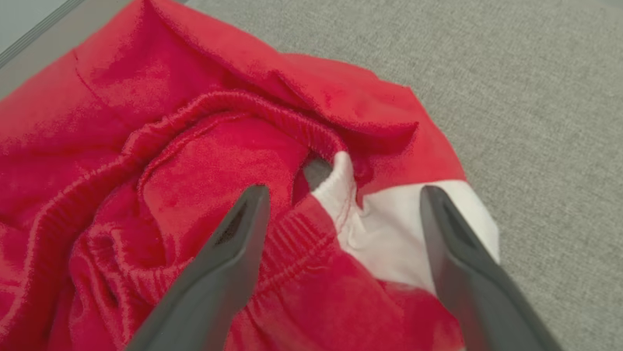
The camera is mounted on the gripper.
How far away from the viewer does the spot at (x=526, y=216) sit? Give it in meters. 0.144 m.
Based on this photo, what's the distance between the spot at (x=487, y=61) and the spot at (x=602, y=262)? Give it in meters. 0.101 m.
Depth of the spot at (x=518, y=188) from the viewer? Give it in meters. 0.149 m.
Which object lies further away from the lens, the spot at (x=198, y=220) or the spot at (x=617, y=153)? The spot at (x=617, y=153).
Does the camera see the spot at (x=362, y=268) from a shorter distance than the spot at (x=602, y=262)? Yes.
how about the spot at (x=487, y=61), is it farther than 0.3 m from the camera No.
